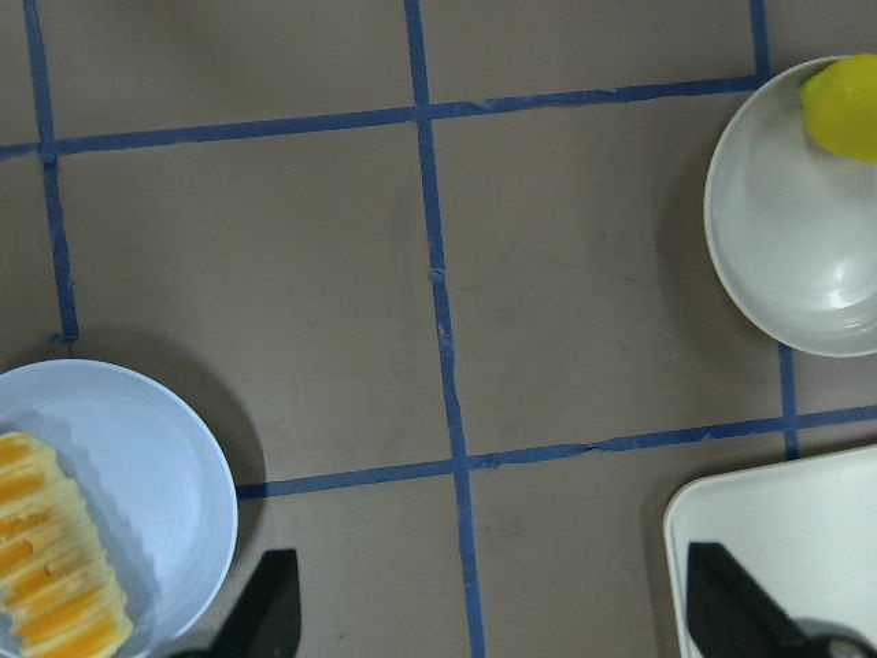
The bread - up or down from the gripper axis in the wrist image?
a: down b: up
a
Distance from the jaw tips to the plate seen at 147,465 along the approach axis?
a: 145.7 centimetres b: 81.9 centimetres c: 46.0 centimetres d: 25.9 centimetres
d
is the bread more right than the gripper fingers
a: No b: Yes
a
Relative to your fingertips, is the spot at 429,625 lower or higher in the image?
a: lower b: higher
a
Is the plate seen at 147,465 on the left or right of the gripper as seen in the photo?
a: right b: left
b
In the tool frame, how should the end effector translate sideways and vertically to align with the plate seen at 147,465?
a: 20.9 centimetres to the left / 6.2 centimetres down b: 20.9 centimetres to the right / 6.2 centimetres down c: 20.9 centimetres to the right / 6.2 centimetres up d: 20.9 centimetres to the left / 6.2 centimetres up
a
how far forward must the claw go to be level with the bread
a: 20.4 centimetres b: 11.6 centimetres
a
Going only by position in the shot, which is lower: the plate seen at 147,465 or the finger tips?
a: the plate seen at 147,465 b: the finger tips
b
